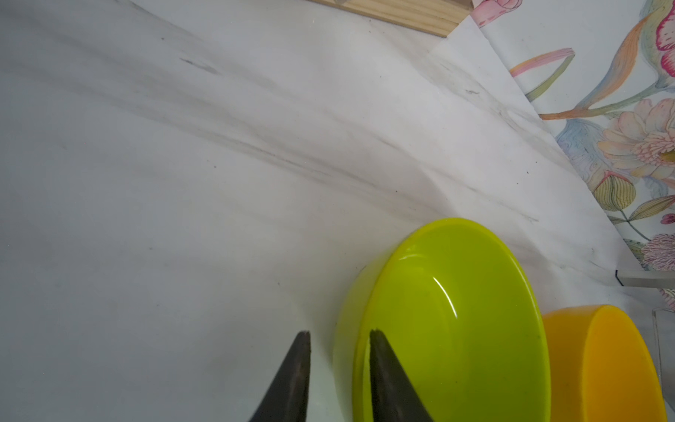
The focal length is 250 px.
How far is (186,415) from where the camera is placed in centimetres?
10.0

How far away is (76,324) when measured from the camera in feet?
0.296

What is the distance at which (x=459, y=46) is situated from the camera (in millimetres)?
238

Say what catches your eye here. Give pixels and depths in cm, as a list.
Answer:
- lime green bowl (450, 316): 15.3 cm

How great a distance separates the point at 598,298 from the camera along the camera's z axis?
0.914 feet

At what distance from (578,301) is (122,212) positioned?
377mm

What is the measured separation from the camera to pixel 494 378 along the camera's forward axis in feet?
0.445

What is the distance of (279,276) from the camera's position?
12.5cm

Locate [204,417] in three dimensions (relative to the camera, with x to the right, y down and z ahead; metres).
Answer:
(-0.053, 0.077, 0.102)

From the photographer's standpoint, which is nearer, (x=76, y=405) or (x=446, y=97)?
(x=76, y=405)

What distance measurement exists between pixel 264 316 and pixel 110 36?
13.4cm

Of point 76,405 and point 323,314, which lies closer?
point 76,405

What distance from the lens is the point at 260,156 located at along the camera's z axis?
0.130m

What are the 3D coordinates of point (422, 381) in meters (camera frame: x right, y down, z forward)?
(0.047, 0.089, 0.141)

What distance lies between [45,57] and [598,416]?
36.3 cm

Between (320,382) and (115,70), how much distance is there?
161 mm

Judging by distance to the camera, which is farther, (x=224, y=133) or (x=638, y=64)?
(x=638, y=64)

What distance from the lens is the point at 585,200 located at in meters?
0.310
